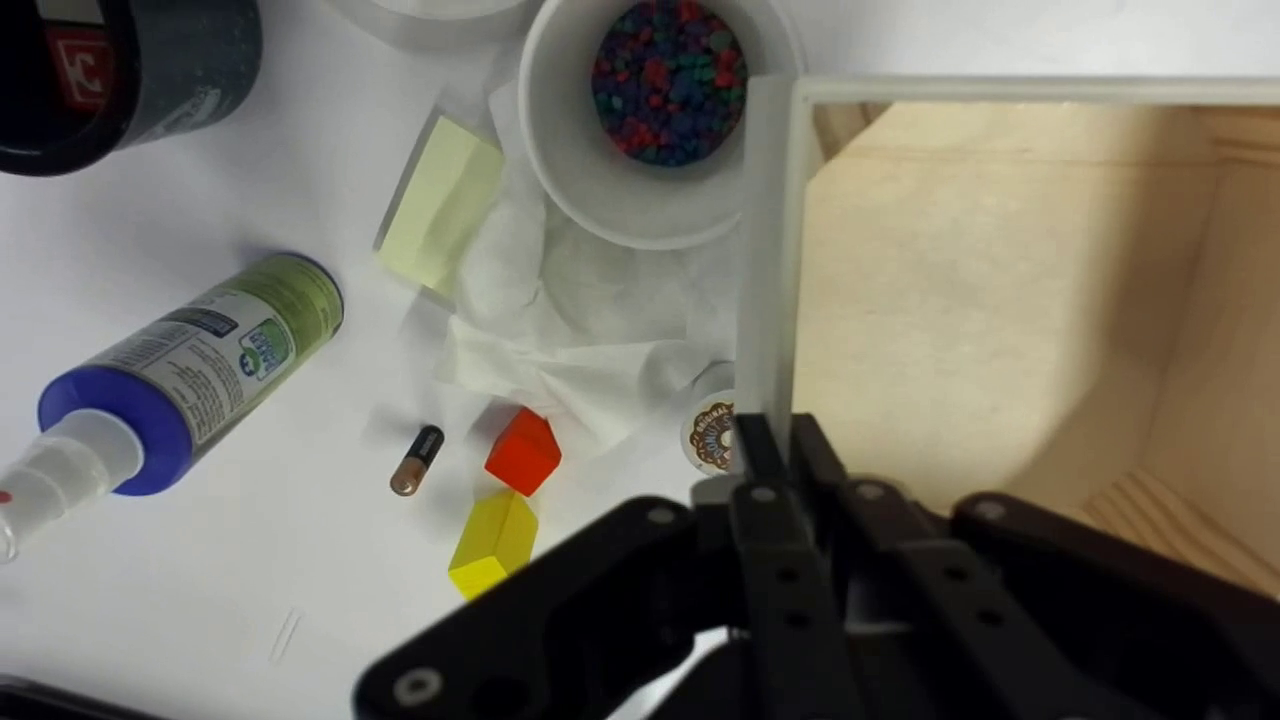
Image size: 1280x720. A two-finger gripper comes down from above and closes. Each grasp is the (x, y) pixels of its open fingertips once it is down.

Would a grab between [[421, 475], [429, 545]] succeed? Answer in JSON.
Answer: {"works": false, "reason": "misses"}

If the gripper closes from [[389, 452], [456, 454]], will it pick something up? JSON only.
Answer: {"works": true}

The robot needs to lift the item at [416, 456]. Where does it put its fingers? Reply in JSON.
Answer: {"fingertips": [[390, 436], [453, 466]]}

